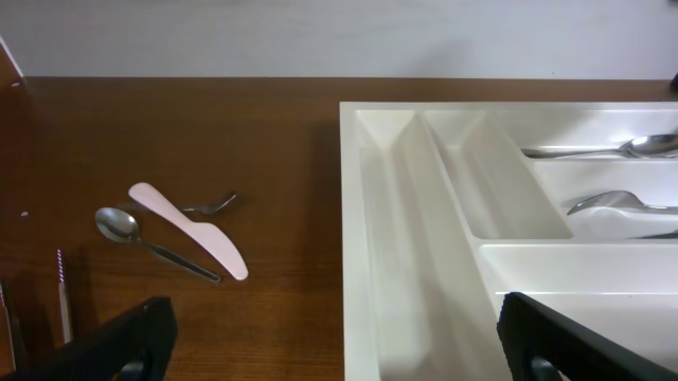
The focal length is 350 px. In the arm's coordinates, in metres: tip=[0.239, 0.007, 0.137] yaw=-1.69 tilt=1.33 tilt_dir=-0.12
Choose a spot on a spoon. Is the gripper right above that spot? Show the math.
Spoon: pixel (160, 251)
Where the gripper would land: below the image
Error right in the image ≈ -0.156 m
Error up in the image ≈ 0.143 m
Image right, in the arm's axes = (cos(yaw), sin(yaw)) = (cos(-1.69), sin(-1.69)) = (-0.119, -0.993)
Image up, in the arm's axes = (-sin(yaw), cos(yaw)) = (0.993, -0.119)
Move = error right × image right + error up × image up = -0.156 × (-0.119, -0.993) + 0.143 × (0.993, -0.119) = (0.161, 0.138) m
Goal = tip + move = (0.239, 0.007) + (0.161, 0.138) = (0.400, 0.145) m
Distance to move = √(0.161² + 0.138²) = 0.212 m
Lined up (within 0.02 m)? 0.212 ≥ 0.02, so no
